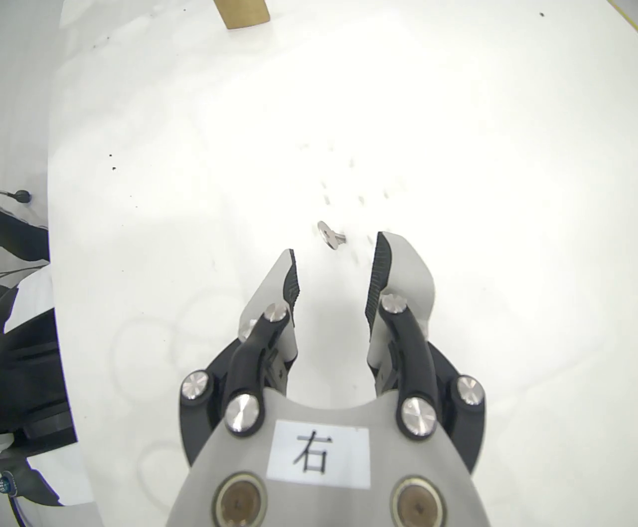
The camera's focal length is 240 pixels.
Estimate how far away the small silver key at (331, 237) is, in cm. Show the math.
Real span ≈ 2.0 cm
Edge pixels: (317, 228), (342, 244)
Span in the image = sqrt((342 - 317)^2 + (244 - 228)^2) = 30 px
Depth = focal length * real span / span in the image = 240 * 2.0 / 30 = 16.0 cm
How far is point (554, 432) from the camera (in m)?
0.13
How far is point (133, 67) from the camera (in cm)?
24.5
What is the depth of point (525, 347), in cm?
13.7
